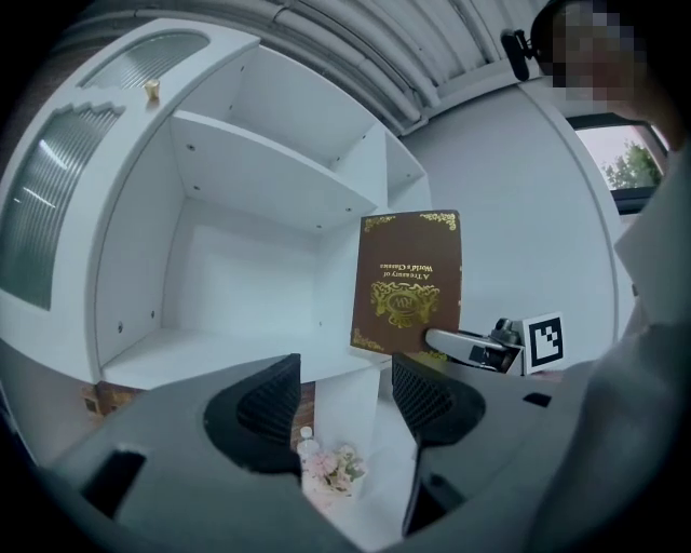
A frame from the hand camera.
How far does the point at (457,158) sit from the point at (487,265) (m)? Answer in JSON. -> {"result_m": 0.684}
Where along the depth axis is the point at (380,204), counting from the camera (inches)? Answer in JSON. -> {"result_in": 12.9}
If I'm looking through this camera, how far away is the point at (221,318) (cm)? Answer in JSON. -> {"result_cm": 31.6}
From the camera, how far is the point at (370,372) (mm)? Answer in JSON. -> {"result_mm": 295}
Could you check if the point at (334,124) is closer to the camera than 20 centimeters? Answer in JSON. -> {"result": false}
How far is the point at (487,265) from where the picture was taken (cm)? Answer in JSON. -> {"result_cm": 61.4}
